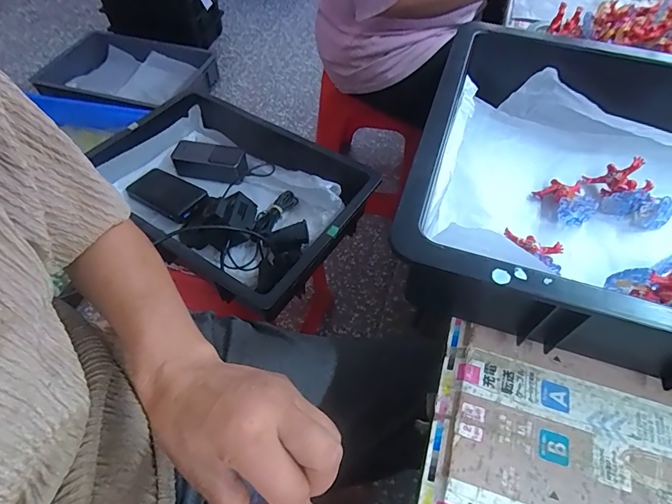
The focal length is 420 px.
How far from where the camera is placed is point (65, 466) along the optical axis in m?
0.266

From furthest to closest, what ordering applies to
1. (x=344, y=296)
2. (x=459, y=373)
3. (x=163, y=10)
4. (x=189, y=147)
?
(x=163, y=10) > (x=344, y=296) > (x=189, y=147) > (x=459, y=373)

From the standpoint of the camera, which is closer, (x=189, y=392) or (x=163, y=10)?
(x=189, y=392)

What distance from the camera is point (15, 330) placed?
21.1 centimetres

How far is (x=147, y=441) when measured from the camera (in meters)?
0.341

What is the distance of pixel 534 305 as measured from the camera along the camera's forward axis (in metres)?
0.312

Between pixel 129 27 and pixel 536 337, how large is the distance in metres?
2.119

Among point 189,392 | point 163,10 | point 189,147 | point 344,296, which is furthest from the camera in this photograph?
point 163,10

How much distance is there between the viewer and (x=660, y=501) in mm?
267

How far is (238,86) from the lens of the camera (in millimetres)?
1790

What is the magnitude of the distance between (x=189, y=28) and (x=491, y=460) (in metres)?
2.082

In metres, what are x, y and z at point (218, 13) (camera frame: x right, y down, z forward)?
(-0.538, -1.091, 1.911)

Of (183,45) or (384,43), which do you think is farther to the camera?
(183,45)

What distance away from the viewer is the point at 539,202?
40.4 centimetres

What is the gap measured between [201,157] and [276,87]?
1.143 meters

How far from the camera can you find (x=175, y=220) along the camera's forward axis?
0.695m

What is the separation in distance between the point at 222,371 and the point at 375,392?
223mm

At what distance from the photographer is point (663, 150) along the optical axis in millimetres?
442

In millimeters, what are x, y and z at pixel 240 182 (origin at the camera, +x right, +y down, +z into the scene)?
(-182, -132, 797)

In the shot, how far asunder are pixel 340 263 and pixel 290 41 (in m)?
1.319

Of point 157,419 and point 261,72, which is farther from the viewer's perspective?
point 261,72

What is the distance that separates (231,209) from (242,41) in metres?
1.698

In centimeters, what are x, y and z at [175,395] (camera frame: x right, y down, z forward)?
(-9.7, 8.6, 25.1)
